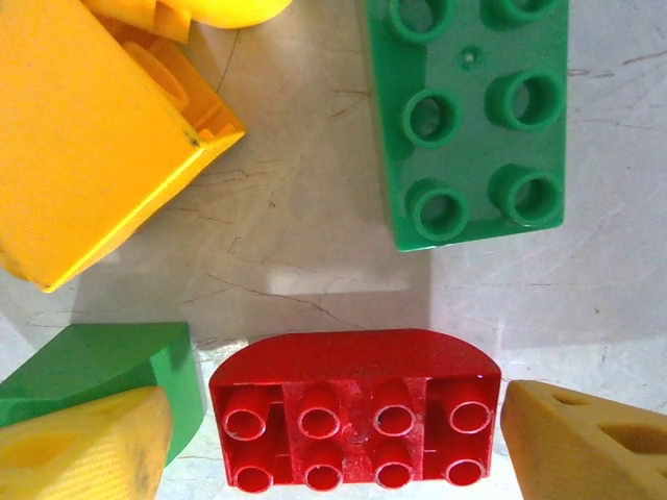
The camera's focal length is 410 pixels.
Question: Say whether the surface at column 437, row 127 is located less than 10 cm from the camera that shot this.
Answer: Yes.

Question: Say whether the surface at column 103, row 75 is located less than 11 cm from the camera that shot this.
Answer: Yes.

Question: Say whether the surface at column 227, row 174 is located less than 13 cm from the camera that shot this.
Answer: Yes.

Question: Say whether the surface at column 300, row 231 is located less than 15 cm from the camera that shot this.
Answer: Yes.

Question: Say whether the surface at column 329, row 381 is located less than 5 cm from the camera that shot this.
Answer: No.

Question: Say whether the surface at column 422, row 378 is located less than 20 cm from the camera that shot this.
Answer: Yes.

